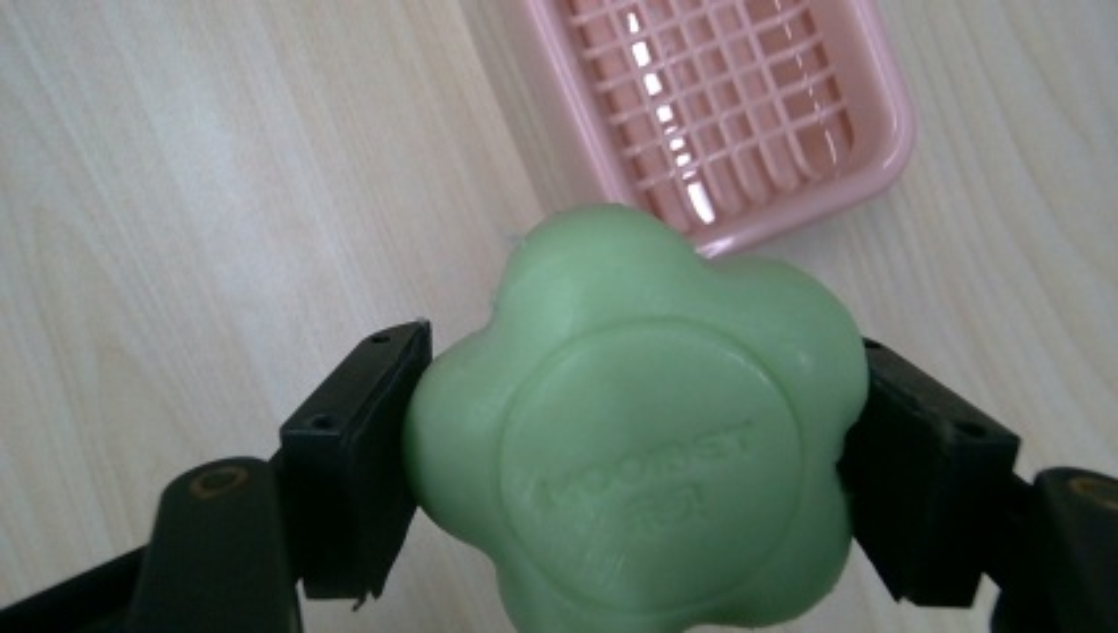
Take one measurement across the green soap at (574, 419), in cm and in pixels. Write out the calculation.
Real size ≈ 6.0 cm
Endpoints: (410, 419), (855, 419)
Size in the image = 855 − 410 = 445 px
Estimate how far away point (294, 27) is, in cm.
16.7
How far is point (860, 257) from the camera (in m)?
0.178
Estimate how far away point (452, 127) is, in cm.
17.0
